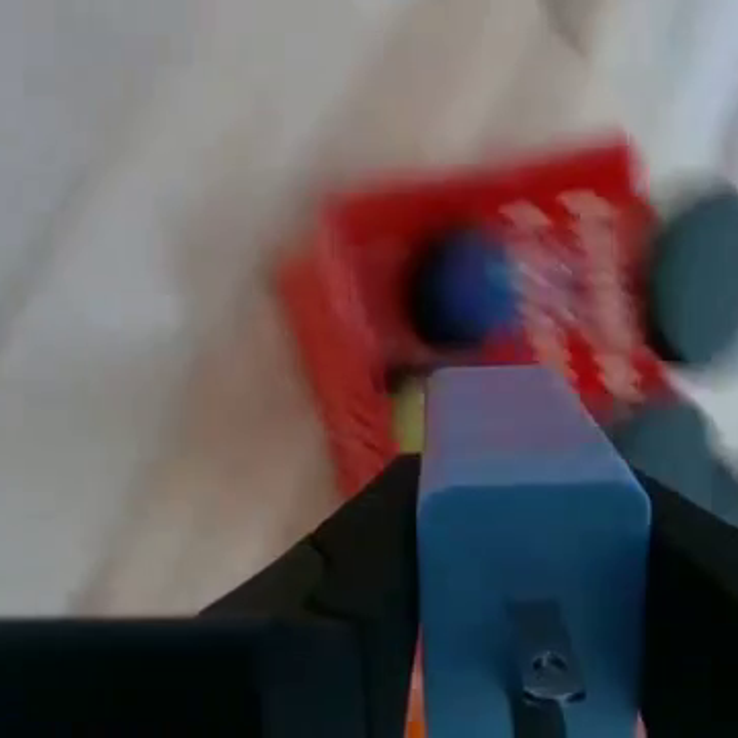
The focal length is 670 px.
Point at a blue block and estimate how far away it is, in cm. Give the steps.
Position in the image: (534, 503)
Opposite edges: (419, 552), (646, 552)
Apparent size = 646 − 419 = 227 px
Real size ≈ 2.7 cm
Depth = focal length × real size / apparent size = 670 × 2.7 / 227 = 8.0 cm
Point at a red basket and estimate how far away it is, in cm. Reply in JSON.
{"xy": [560, 203], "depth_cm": 18.9}
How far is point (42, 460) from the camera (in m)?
0.160
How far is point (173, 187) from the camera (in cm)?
17.5
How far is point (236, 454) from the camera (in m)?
0.190
